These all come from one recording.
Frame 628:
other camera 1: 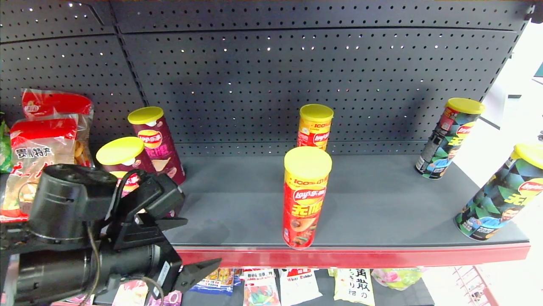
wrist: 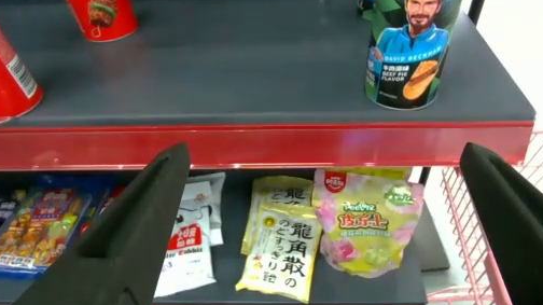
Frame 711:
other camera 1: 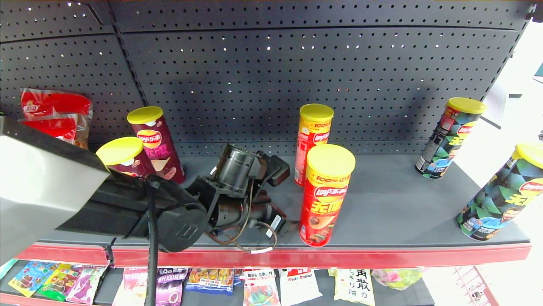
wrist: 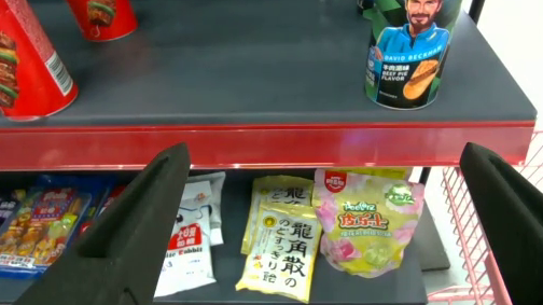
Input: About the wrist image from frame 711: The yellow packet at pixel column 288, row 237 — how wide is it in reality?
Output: 122 mm
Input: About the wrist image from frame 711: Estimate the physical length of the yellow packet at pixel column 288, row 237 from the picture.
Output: 184 mm
